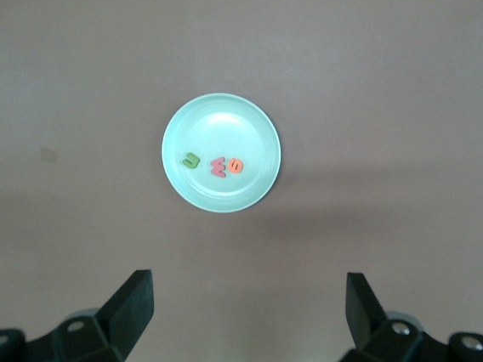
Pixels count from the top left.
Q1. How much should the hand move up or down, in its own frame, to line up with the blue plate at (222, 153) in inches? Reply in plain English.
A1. Roughly 0.9 inches up.

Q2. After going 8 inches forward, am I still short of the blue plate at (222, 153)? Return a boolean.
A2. true

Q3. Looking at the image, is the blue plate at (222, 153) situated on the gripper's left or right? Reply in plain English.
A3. Left.

